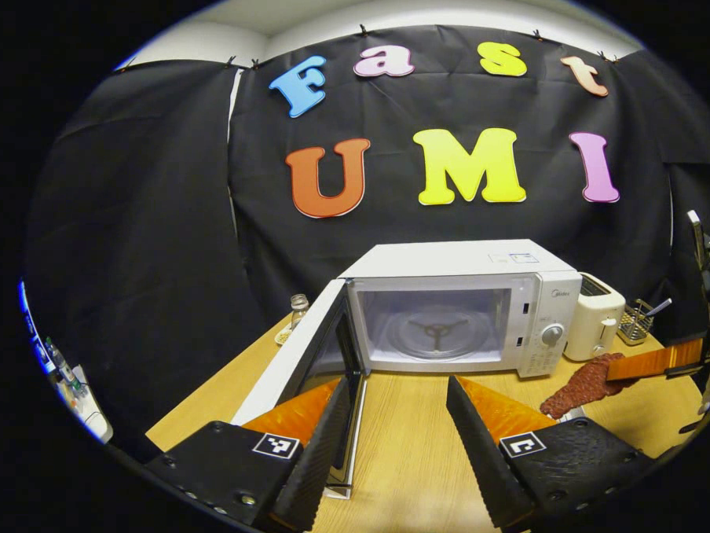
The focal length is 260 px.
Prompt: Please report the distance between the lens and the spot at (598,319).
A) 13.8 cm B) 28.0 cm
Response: B)

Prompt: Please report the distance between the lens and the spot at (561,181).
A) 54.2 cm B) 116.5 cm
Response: A)

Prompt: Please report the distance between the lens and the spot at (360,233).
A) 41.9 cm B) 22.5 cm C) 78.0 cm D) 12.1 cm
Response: C)

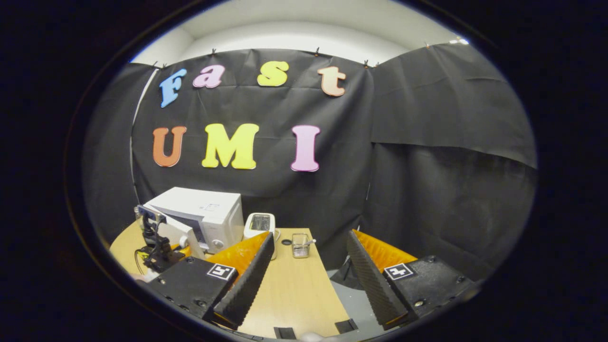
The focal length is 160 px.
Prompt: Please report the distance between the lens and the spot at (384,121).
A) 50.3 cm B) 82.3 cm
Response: B)

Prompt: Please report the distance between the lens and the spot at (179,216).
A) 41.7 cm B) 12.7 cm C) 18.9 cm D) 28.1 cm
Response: A)

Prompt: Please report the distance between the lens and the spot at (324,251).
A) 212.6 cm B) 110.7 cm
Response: B)

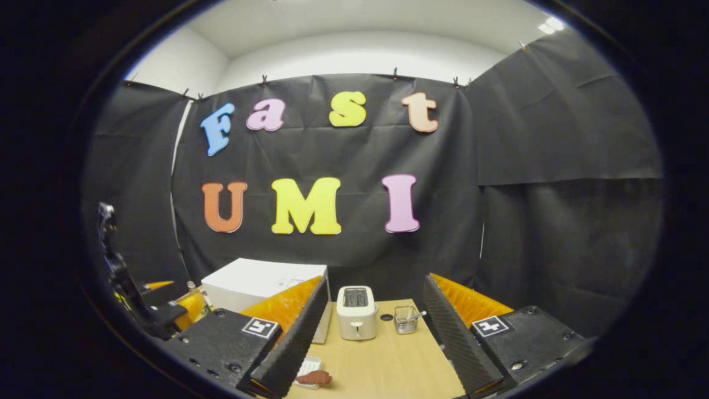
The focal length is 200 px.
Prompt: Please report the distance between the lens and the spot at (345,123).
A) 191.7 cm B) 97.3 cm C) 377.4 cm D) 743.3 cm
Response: B)

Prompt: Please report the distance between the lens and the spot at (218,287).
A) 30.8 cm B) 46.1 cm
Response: B)

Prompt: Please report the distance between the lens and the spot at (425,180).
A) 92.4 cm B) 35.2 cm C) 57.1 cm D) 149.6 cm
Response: A)

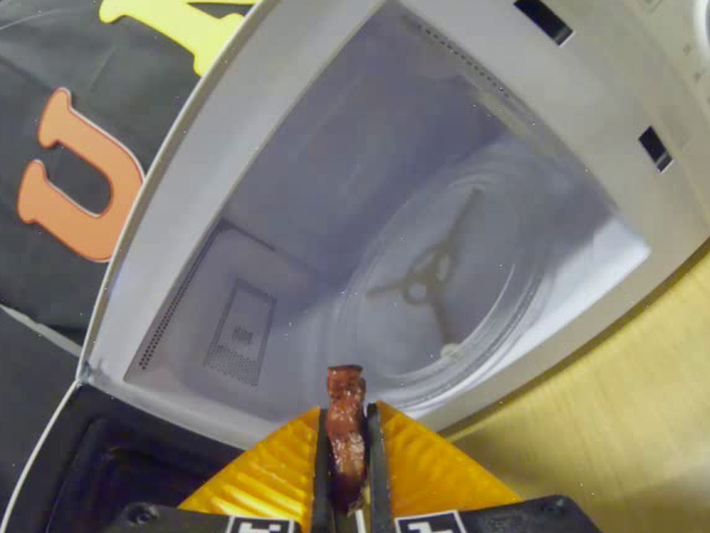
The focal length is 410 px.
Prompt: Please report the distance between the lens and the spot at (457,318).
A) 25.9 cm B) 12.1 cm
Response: A)

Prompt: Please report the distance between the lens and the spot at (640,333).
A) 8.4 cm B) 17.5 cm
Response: B)

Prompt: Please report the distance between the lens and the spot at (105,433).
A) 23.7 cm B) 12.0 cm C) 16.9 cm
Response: C)

